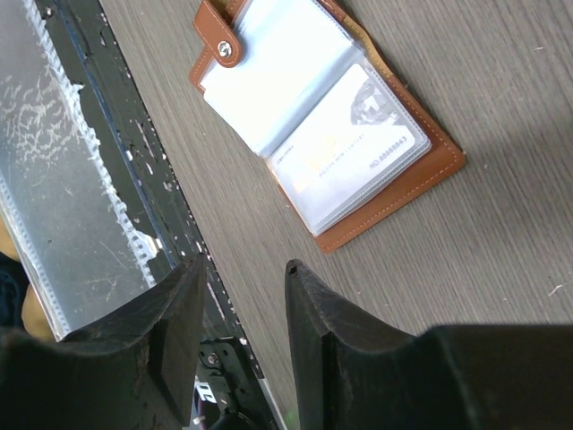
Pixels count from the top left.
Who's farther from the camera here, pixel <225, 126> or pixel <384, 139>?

pixel <225, 126>

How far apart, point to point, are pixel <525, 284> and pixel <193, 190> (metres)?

about 0.247 m

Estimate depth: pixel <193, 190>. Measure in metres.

about 0.335 m

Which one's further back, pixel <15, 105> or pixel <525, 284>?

pixel <15, 105>

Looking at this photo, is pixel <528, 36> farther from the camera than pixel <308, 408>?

yep

